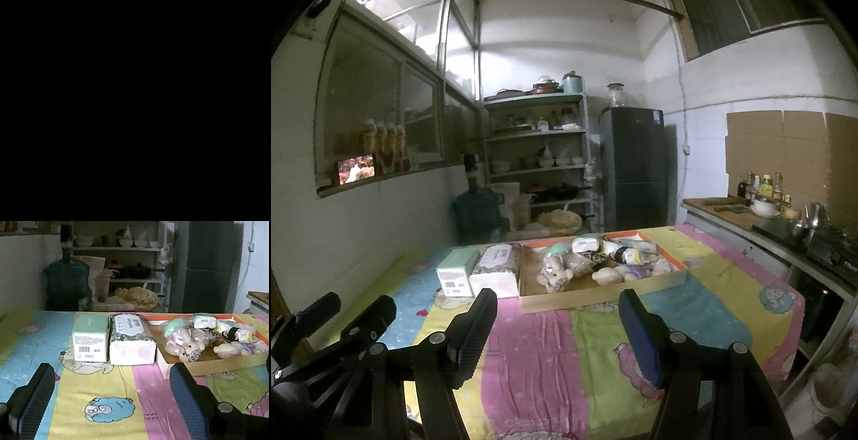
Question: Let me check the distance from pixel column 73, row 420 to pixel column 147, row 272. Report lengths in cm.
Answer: 212.3 cm.

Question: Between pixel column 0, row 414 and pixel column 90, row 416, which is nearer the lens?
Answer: Pixel column 0, row 414.

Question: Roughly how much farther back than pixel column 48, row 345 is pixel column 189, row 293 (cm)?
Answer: 169.8 cm.

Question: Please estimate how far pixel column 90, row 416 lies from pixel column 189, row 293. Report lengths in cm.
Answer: 203.9 cm.

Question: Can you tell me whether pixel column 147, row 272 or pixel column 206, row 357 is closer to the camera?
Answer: Pixel column 206, row 357.

